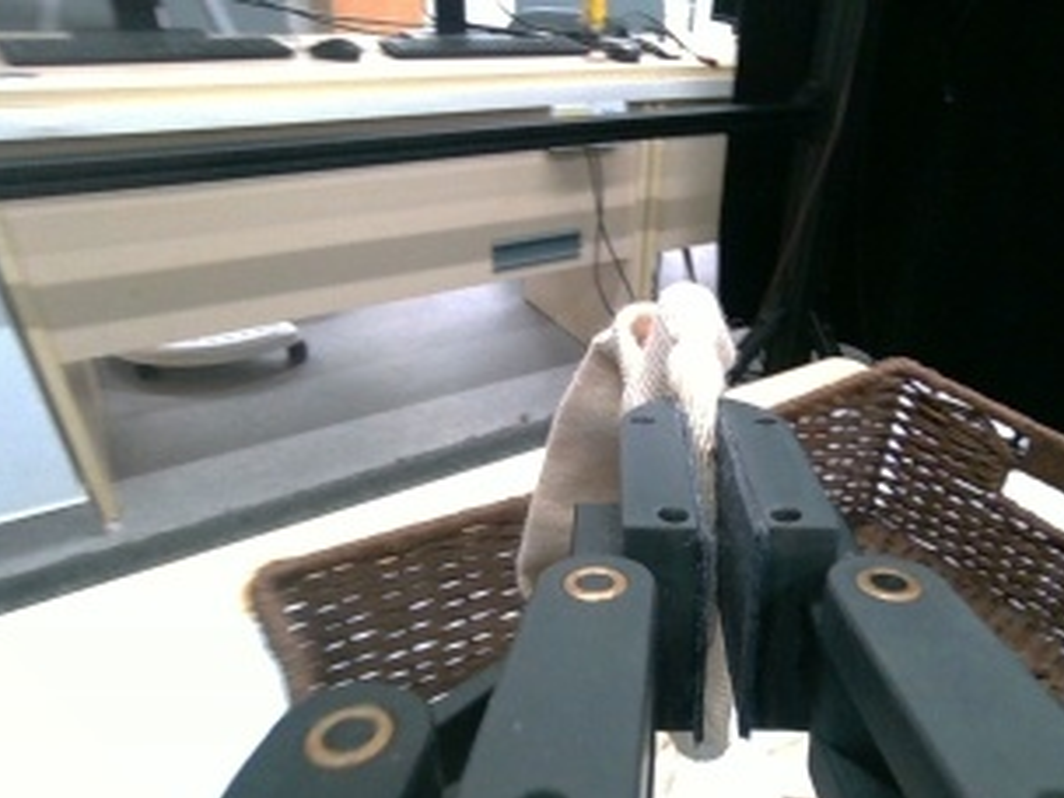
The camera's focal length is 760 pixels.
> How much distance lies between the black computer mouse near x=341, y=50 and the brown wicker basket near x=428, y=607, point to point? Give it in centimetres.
about 143.8 cm
